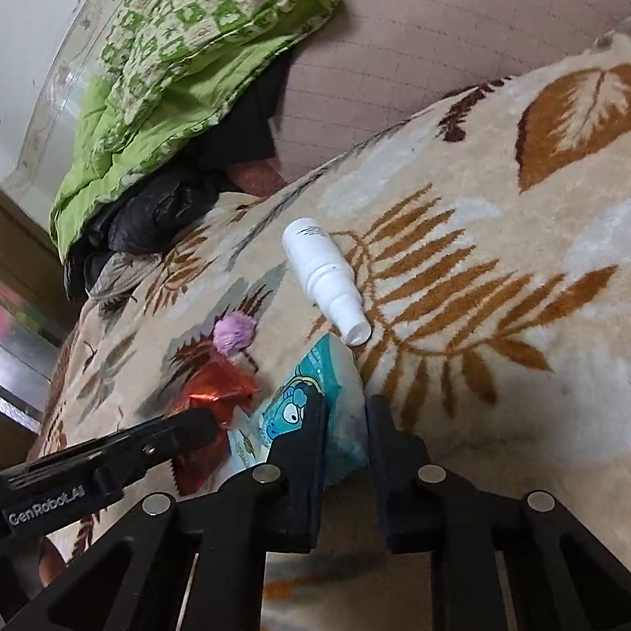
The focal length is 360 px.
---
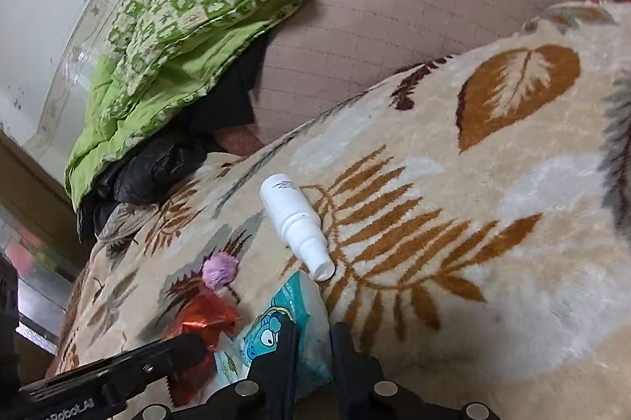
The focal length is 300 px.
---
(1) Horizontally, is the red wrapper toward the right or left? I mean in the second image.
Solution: Left
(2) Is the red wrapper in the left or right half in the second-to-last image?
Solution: Left
